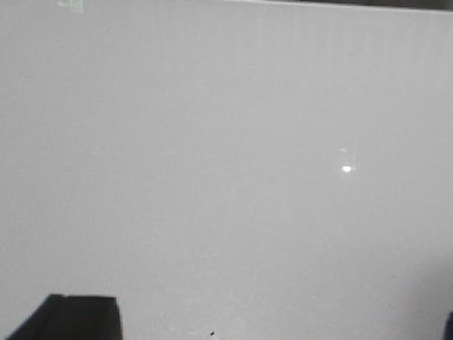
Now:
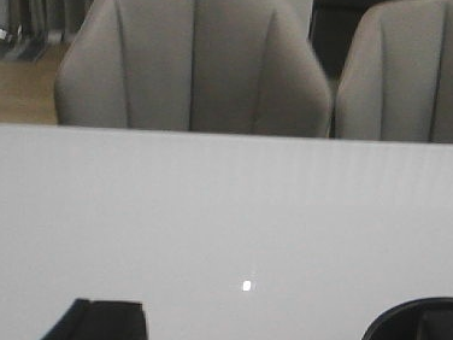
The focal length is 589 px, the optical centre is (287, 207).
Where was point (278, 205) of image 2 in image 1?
[399, 84]
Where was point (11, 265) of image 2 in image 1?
[118, 136]
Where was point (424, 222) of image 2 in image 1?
out of view
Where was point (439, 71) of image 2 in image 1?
out of view
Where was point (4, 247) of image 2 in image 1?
[111, 117]
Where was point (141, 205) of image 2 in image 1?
[249, 79]
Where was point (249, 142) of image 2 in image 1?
[368, 12]
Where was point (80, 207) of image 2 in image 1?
[186, 79]
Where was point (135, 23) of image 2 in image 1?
out of view
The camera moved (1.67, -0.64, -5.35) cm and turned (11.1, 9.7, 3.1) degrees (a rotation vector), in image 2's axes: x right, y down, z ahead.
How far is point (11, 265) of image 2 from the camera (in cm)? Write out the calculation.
Same point in image 1: (118, 136)
Lens distortion: small
Without the rotation = (118, 136) rotated by (-11.1, -9.7, -3.1) degrees = (3, 263)
Parallax in x = 3 - 11 = -8 px, too small to triangulate
Depth ~ 56.1 cm
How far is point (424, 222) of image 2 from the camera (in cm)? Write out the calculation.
Same point in image 1: out of view, so can't triangulate
Depth ~ 72.2 cm
